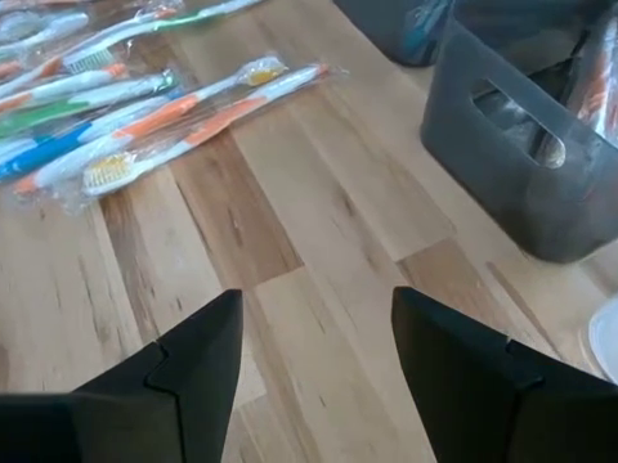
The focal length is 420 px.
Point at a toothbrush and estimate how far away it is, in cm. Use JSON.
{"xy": [117, 171], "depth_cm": 24.0}
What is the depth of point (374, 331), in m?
0.20
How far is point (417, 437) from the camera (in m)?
0.18
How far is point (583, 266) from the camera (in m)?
0.22
